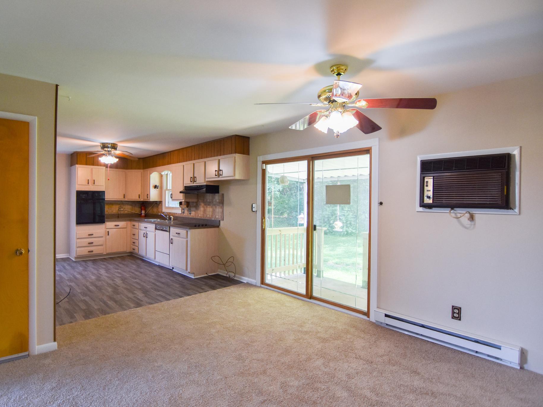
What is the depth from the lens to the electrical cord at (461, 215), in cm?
263.1
